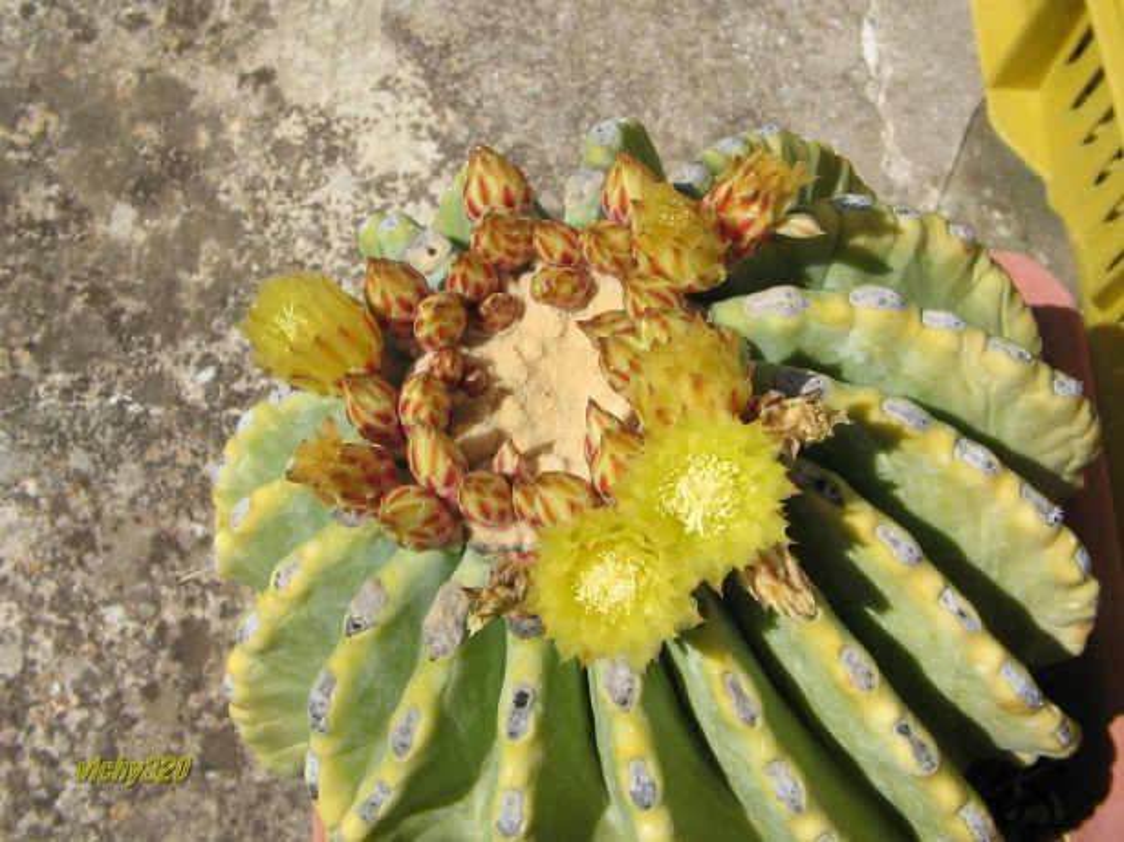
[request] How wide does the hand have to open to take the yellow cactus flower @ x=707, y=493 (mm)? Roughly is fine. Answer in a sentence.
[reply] The real width of the yellow cactus flower @ x=707, y=493 is roughly 41 mm.
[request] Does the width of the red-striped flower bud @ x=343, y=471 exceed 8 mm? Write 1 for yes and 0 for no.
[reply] 1
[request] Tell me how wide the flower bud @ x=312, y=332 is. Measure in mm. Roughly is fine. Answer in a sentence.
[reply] The physical width of the flower bud @ x=312, y=332 comes out to 31 mm.
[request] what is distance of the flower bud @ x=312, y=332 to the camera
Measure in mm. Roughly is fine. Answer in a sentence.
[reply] The depth of the flower bud @ x=312, y=332 is 498 mm.
